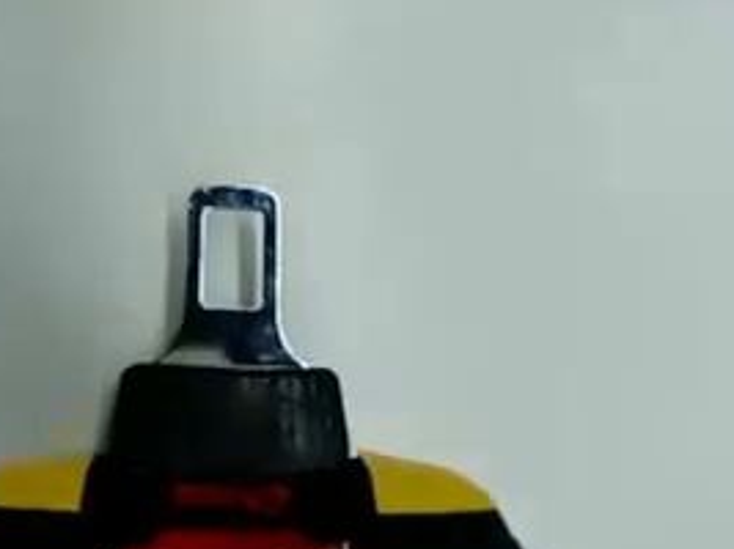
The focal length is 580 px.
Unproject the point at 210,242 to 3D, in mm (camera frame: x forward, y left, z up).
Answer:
(140, 39, 8)

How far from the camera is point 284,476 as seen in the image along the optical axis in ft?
0.352

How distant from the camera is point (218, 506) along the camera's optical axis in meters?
0.104

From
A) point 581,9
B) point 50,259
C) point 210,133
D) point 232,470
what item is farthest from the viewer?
point 581,9

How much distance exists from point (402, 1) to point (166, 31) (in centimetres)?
7.9

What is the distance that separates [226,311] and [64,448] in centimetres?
5.1

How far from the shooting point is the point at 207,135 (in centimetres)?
14.6

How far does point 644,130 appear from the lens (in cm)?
20.5

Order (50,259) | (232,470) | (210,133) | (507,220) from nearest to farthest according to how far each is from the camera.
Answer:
(232,470), (50,259), (210,133), (507,220)

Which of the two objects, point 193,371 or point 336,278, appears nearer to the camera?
point 193,371

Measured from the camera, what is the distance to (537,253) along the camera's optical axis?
0.173m

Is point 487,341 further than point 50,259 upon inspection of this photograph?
Yes

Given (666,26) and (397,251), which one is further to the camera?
(666,26)

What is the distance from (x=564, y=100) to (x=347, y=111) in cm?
8.4

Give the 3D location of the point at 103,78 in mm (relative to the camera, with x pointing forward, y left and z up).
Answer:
(140, 70, 54)

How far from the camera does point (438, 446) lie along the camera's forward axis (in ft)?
0.494

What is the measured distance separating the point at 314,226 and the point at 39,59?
90mm

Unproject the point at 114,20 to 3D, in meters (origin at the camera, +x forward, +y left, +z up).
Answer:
(0.144, 0.070, 0.074)

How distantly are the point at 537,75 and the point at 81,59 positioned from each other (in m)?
0.150

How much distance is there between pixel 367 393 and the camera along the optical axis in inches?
5.78

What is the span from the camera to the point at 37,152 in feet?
0.425

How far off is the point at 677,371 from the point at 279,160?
0.514 ft

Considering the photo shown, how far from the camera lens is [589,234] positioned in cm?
18.3
